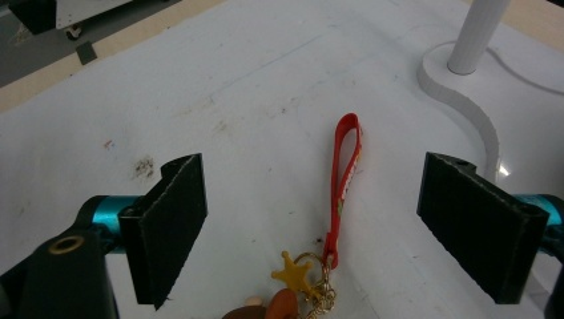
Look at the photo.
Find the distance between the spot at pixel (531, 110) and the camera. I need it in cm. 19.0
please estimate depth for the spot at pixel (358, 89)
I need it in cm. 24.5
Compare the spot at pixel (504, 243) with the spot at pixel (417, 258): which one is closer to the camera? spot at pixel (504, 243)
Would you say the spot at pixel (265, 287) lies more than 31 cm from where the camera is? No
20 cm: is the spot at pixel (177, 188) farther than that from the camera? No
How far away does the spot at pixel (486, 72) sit from the point where this was shot in cm? 21.5
